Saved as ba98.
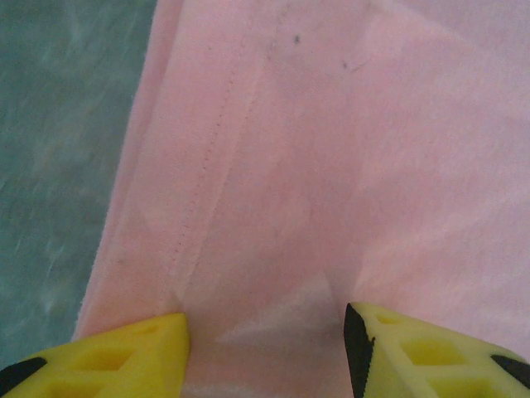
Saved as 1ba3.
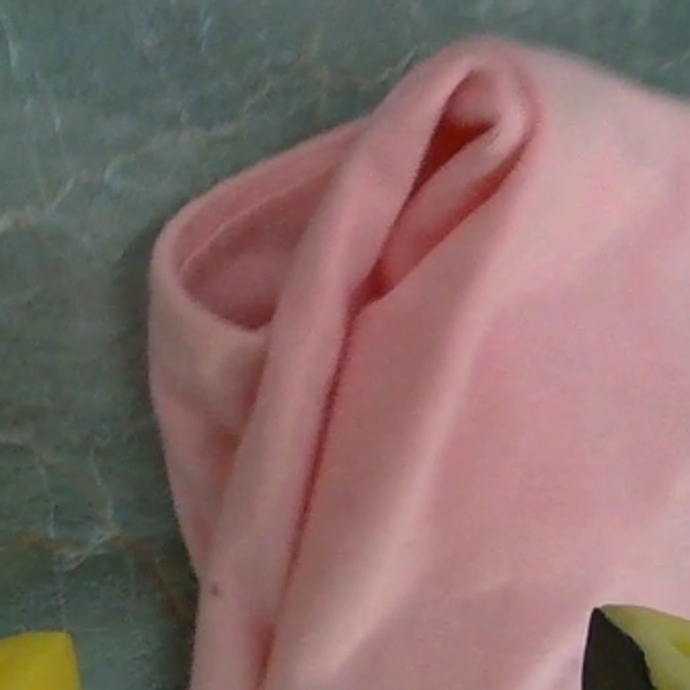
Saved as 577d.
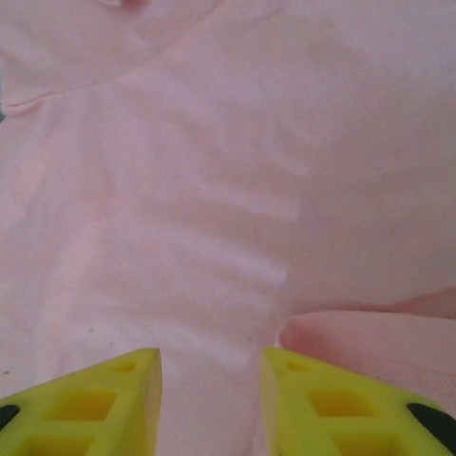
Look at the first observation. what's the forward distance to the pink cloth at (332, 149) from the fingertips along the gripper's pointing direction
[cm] 2.1
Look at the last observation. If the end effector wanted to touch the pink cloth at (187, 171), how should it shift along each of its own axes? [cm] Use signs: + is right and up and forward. -0.9, 2.4, 8.2
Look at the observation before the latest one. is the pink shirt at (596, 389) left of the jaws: no
